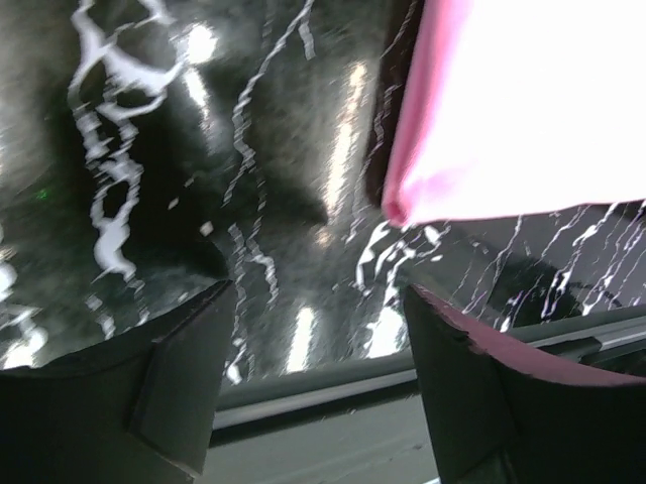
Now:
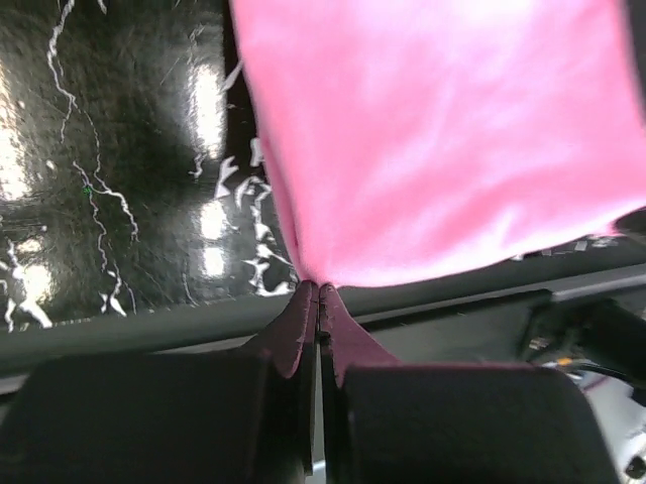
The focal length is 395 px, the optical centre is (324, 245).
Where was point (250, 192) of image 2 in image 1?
[392, 257]
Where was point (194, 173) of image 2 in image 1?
[346, 239]
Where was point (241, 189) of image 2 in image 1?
[385, 254]
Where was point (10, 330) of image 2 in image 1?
hidden
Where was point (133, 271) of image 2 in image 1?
[260, 339]
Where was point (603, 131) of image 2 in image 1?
out of view
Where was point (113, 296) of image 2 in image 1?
[233, 365]
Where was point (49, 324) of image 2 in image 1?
hidden
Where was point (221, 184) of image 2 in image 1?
[368, 249]
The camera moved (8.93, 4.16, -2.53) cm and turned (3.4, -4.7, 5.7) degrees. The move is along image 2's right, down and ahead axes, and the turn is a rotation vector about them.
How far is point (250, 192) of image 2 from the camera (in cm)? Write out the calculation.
Match in image 1: (392, 257)
Lens distortion: small
Corrected for the turn = (392, 257) rotated by (-3.4, 4.7, -5.7) degrees = (428, 272)
Parallax in x = 428 - 250 = 178 px
Pixels from centre = 428 - 324 = 104 px
Depth = (focal length * move right - pixels from centre * move ahead) / parallax = (395 * 8.93 - 104 * (-2.53)) / 178 = (3527.35 - (-263.12)) / 178 = 3790.47 / 178 = 21.3 cm
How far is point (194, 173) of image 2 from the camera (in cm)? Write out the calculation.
Match in image 1: (346, 239)
Lens distortion: small
Corrected for the turn = (346, 239) rotated by (-3.4, 4.7, -5.7) degrees = (379, 259)
Parallax in x = 379 - 194 = 185 px
Pixels from centre = 379 - 324 = 55 px
Depth = (focal length * move right - pixels from centre * move ahead) / parallax = (395 * 8.93 - 55 * (-2.53)) / 185 = (3527.35 - (-139.15)) / 185 = 3666.5 / 185 = 19.8 cm
